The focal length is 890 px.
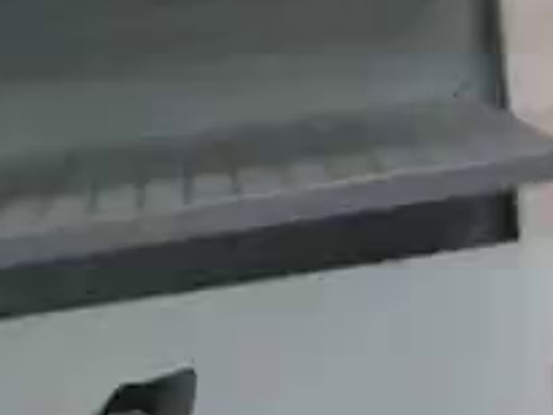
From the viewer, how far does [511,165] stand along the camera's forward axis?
3.417 feet

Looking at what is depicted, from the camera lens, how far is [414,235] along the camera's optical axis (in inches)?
54.94

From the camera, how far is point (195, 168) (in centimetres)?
117.9

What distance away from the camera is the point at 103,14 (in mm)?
1298

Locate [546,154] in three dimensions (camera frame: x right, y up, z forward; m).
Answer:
(0.323, 0.063, 1.045)

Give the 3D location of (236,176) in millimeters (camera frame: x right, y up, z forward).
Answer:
(-49, 40, 1116)

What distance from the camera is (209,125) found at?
135.3cm

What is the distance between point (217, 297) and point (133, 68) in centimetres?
81.4

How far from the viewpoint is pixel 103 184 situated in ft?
3.805

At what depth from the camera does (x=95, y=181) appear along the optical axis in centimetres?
117.9

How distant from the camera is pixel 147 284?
1365mm

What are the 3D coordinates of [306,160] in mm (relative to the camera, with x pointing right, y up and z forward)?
(40, 63, 1160)

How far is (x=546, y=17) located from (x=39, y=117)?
77.0 cm

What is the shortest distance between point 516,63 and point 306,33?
12.99 inches

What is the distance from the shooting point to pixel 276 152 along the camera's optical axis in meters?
1.209

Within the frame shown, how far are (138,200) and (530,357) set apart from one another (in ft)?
2.321

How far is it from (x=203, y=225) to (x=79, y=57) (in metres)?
0.422

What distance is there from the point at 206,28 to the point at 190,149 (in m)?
0.188
